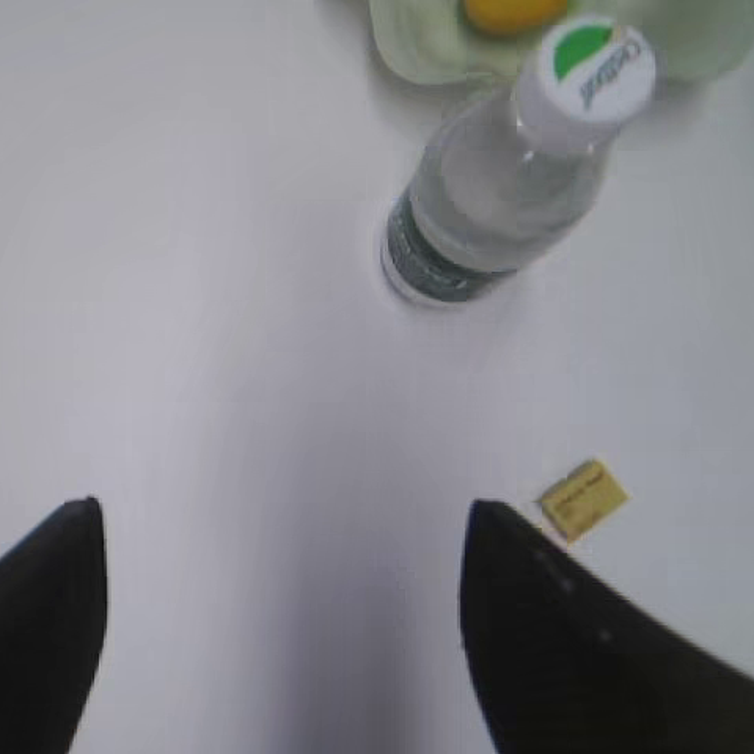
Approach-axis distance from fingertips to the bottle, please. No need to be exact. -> 15 centimetres
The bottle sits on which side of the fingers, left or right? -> right
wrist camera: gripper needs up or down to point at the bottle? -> up
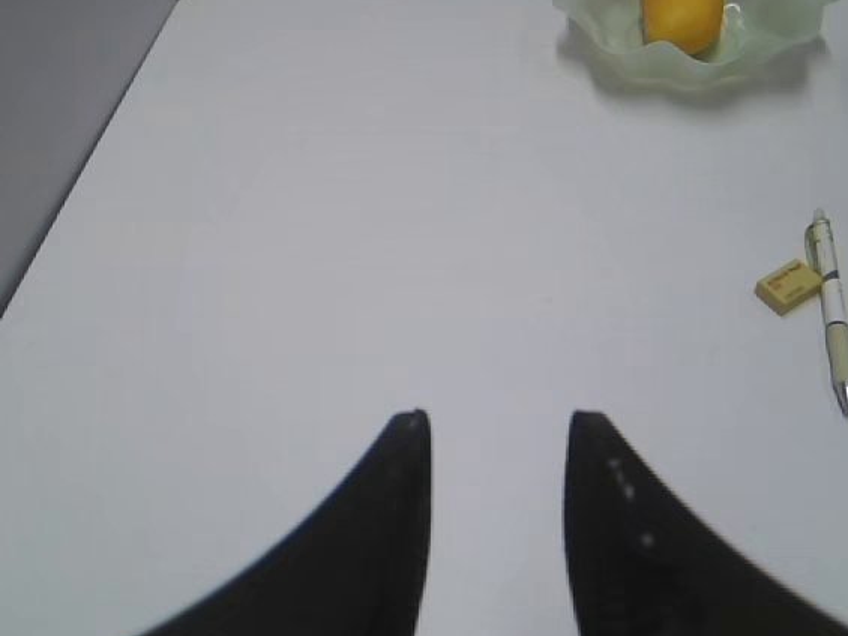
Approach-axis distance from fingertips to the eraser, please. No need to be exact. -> 29 centimetres
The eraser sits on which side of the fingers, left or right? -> right
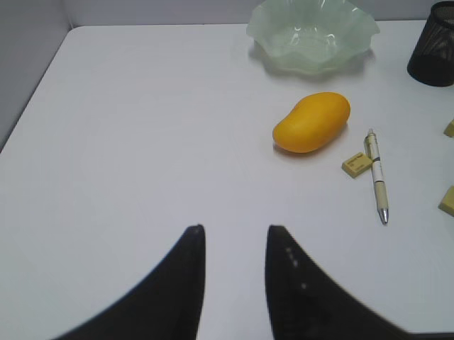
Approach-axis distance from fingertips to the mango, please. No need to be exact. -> 33 centimetres
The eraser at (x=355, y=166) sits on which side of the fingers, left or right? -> right
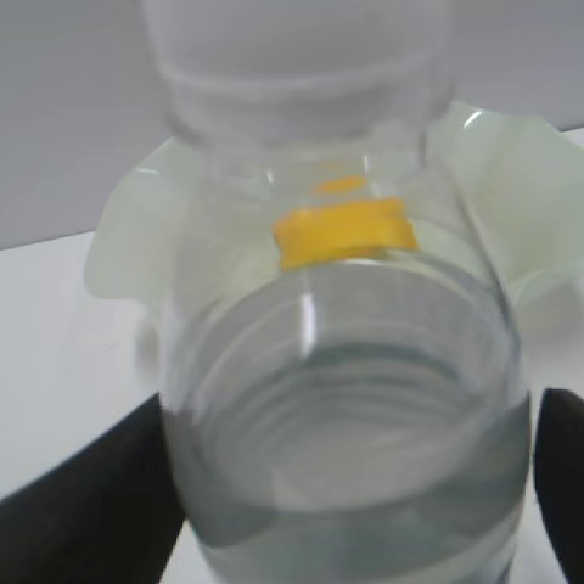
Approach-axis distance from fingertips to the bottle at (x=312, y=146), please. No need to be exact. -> 23 centimetres
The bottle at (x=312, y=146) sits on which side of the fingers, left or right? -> left
